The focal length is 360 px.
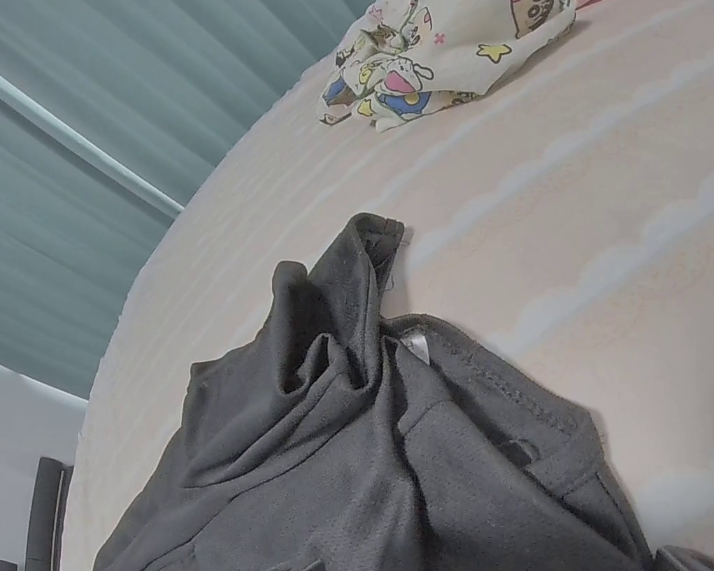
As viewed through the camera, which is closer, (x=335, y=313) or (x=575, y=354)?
(x=575, y=354)

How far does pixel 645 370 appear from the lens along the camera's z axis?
8.1 centimetres

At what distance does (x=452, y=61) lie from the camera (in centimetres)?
23.4

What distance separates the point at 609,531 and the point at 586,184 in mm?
138

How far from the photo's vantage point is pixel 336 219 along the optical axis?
0.936 ft

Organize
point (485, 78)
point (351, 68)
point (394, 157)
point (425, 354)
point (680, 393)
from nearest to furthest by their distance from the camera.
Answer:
point (680, 393), point (425, 354), point (485, 78), point (394, 157), point (351, 68)

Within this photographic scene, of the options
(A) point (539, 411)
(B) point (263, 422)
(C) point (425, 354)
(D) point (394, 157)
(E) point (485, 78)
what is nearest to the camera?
(A) point (539, 411)

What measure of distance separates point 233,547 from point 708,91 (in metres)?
0.330

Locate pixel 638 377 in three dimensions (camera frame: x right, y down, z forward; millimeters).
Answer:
(80, 24, 81)

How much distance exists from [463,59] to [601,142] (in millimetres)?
128

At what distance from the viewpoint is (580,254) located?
0.121 metres

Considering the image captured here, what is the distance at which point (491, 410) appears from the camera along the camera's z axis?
0.108 metres

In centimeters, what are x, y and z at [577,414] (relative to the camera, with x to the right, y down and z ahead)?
(6.3, 3.6, 8.7)

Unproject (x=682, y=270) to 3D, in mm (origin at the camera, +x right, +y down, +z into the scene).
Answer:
(102, -11, 88)

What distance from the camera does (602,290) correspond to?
0.106 metres

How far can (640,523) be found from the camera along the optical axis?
0.192 feet

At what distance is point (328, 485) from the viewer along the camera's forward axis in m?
0.133

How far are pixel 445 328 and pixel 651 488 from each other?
0.095 meters

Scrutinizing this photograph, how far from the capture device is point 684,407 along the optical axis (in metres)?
0.067

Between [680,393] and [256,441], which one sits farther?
[256,441]

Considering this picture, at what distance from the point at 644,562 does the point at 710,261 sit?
97 millimetres

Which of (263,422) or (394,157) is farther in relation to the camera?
(394,157)

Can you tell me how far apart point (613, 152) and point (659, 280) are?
77 millimetres
